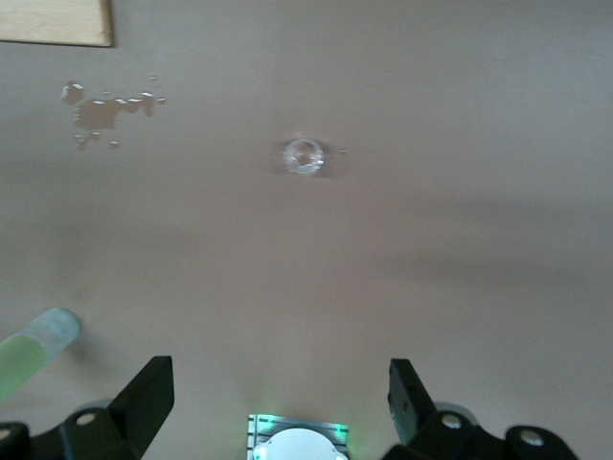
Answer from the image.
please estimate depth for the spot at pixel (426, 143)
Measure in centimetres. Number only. 53.5
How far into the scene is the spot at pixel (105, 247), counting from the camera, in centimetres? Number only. 62.7
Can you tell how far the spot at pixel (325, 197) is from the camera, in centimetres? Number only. 57.1
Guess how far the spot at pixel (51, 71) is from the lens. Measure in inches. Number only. 21.2
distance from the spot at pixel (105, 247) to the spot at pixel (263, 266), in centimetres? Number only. 27.2
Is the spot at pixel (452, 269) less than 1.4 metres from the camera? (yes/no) Yes.
